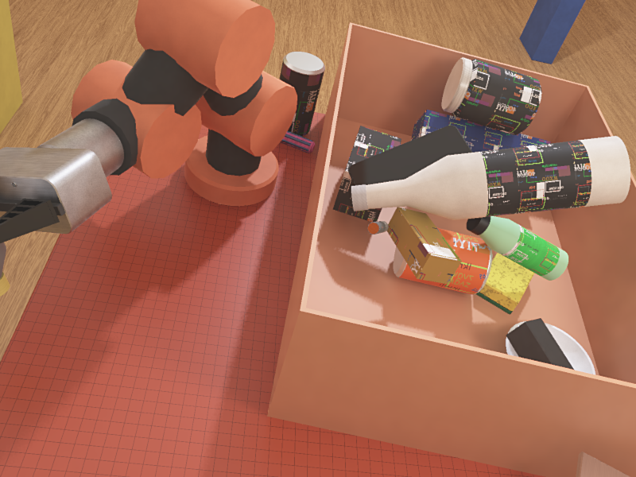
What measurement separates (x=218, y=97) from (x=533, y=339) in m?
0.45

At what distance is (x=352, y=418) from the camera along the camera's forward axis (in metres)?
0.58

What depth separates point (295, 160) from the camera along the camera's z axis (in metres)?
0.91

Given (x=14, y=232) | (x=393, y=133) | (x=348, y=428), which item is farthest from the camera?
(x=393, y=133)

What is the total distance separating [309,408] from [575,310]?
0.43 metres

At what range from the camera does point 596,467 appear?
533mm

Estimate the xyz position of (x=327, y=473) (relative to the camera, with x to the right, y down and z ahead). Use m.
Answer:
(0.009, 0.226, 0.561)

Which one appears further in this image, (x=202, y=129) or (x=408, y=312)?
(x=202, y=129)

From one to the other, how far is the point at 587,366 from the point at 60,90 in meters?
2.04

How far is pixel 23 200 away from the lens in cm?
51.1

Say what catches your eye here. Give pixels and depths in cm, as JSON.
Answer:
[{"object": "jar", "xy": [491, 95], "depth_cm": 84.6}, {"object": "sponge", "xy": [506, 284], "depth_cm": 76.9}]

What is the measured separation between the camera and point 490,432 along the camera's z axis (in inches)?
22.26

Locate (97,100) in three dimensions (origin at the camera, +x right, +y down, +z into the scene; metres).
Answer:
(-0.245, -0.153, 0.649)

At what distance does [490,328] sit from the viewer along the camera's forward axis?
0.74 m

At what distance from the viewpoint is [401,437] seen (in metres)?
0.59

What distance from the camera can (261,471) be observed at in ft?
1.80

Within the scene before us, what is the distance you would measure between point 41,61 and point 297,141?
1758mm

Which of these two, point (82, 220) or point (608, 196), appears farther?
point (608, 196)
